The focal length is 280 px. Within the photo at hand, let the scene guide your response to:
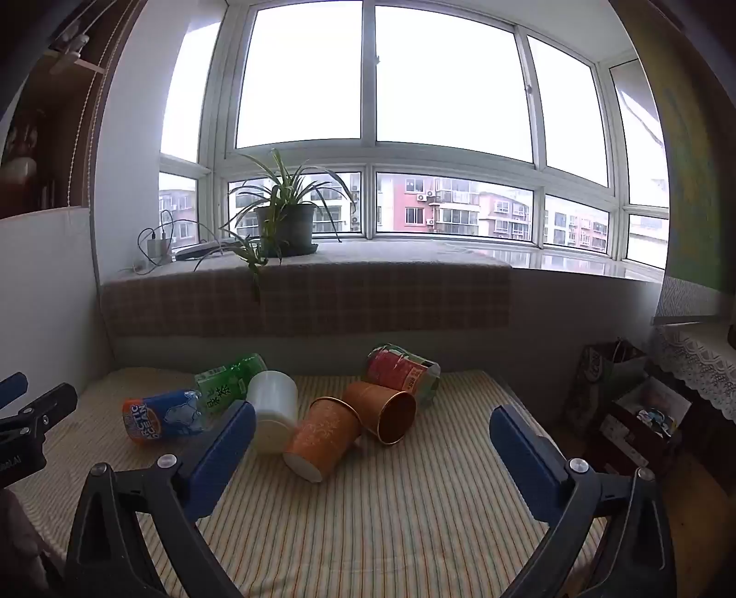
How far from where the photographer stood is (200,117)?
2.853ft

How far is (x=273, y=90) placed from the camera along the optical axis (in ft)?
3.120

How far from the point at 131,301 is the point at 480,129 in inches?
61.77

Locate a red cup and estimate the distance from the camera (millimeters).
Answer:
(403, 370), 388 millimeters

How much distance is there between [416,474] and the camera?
29.2 centimetres

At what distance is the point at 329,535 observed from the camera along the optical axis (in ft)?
0.700

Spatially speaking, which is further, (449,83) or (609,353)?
(449,83)

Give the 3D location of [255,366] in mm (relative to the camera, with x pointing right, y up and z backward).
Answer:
(-180, -74, -416)

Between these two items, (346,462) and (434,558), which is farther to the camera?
(346,462)

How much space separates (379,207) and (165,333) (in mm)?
1025

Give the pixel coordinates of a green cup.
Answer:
[230, 382]

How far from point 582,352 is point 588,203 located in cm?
123.5

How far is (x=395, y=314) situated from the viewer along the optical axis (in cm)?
52.8

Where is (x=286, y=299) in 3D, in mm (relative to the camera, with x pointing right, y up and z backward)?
(-153, 38, -501)

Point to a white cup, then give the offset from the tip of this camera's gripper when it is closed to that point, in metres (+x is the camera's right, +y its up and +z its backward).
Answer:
[274, 410], offset (-0.112, -0.068, -0.174)

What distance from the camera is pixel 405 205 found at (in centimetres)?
122.9

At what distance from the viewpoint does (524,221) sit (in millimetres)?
1284

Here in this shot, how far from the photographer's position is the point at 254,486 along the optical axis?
26.3 centimetres

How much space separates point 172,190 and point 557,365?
1411 millimetres

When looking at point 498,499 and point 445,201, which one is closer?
point 498,499
